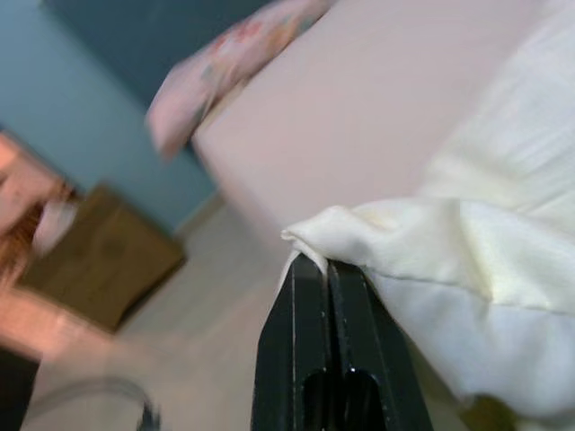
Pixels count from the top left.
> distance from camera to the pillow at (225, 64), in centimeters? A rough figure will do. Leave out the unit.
93
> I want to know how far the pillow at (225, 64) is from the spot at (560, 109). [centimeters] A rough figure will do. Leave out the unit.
82
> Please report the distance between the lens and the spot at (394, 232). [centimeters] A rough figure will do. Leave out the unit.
9
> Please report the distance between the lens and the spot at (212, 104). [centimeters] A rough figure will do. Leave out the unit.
92
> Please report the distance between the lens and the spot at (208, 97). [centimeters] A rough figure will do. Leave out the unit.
92
